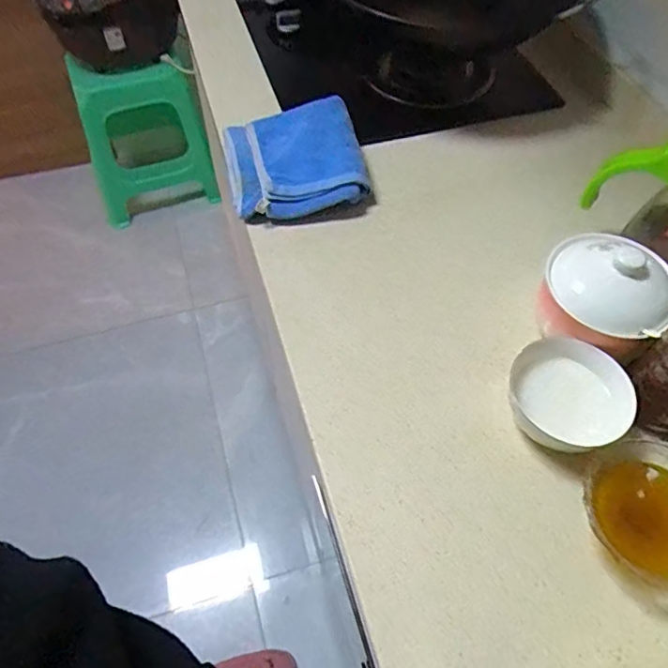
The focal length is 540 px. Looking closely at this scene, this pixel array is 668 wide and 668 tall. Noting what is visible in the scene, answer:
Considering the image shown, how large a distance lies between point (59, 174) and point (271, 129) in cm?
125.8

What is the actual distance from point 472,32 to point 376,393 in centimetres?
58.3

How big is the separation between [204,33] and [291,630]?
1155 millimetres

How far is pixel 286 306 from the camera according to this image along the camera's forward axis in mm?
611

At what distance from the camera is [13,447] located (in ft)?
4.346

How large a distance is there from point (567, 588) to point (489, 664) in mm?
90

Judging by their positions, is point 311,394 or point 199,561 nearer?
point 311,394

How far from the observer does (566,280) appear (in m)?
0.532

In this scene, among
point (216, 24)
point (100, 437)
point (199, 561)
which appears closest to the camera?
point (216, 24)

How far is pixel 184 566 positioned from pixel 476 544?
36.33 inches

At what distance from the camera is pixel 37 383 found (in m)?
1.379

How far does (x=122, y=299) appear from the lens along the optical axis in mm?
1524

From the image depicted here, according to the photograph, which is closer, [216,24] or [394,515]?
[394,515]

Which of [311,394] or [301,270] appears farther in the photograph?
[301,270]

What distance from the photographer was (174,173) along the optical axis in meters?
1.638

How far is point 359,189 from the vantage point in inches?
26.71

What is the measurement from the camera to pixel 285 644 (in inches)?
43.93

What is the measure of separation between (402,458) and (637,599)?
22.1 centimetres

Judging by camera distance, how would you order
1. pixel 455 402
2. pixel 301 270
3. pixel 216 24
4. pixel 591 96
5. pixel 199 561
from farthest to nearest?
1. pixel 199 561
2. pixel 216 24
3. pixel 591 96
4. pixel 301 270
5. pixel 455 402

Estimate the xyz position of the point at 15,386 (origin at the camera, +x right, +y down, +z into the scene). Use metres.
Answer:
(-0.797, 0.130, 1.359)

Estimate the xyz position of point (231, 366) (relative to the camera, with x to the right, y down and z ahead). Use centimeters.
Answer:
(-28.0, 8.8, 148.1)

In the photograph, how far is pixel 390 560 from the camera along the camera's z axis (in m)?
0.465

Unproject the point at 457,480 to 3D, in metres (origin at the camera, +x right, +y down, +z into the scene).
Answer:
(0.112, 0.134, 0.495)
